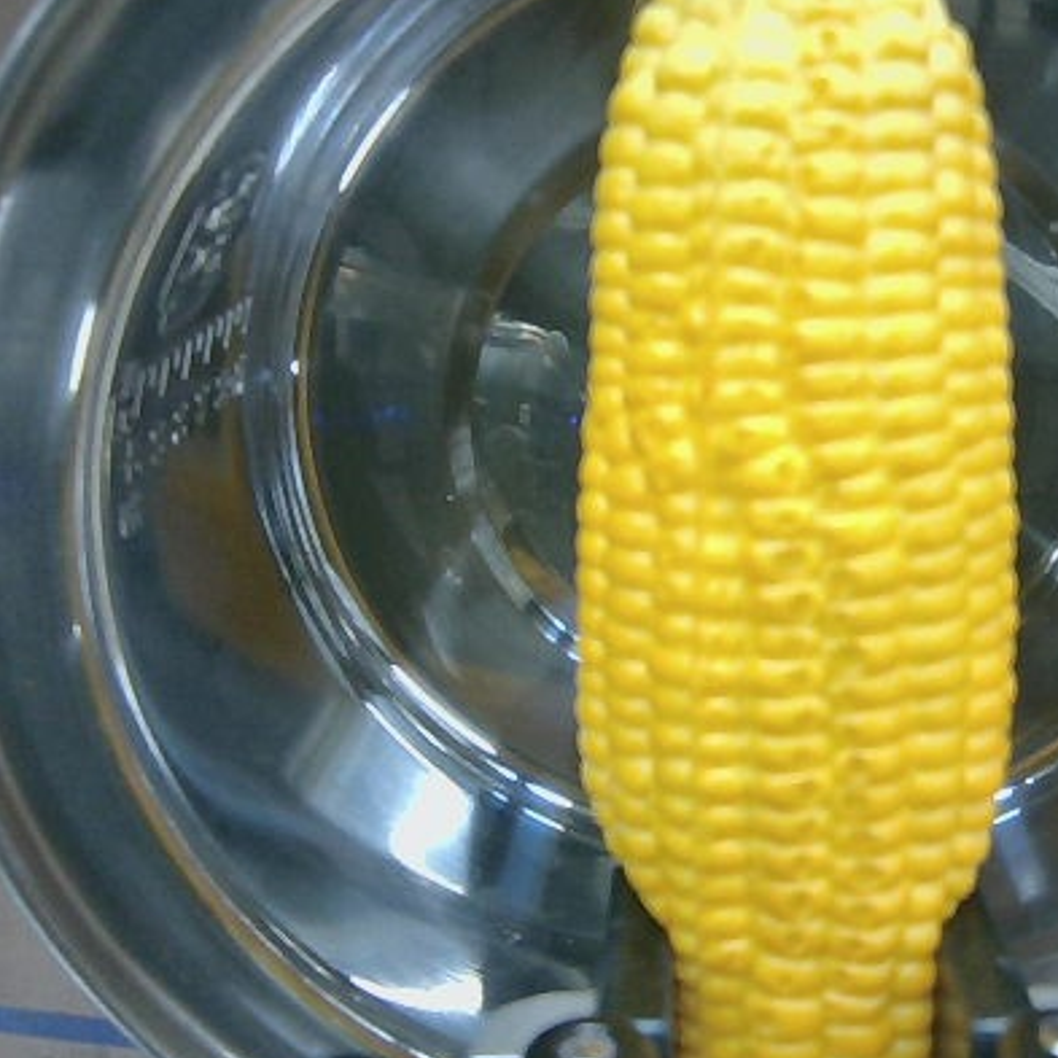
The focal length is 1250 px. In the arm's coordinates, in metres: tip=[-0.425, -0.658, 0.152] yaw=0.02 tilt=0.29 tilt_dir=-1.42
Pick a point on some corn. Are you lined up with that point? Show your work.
Corn: at (800, 520)
Going straight down, the gripper lands at: (787, 938)
Error right in the picture ≈ -0.002 m
Error up in the picture ≈ 0.067 m
Picture right, in the arm's axes = (cos(yaw), sin(yaw)) = (cos(0.02), sin(0.02)) = (1.000, 0.020)
Picture up, in the arm's axes = (-sin(yaw), cos(yaw)) = (-0.020, 1.000)
Move = error right × picture right + error up × picture up = -0.002 × (1.000, 0.020) + 0.067 × (-0.020, 1.000) = (-0.003, 0.067) m
New position = tip + move = (-0.425, -0.658) + (-0.003, 0.067) = (-0.428, -0.591) m
Distance to move = √((-0.003)² + 0.067²) = 0.067 m
Lined up (within 0.02 m)? 0.067 ≥ 0.02, so no
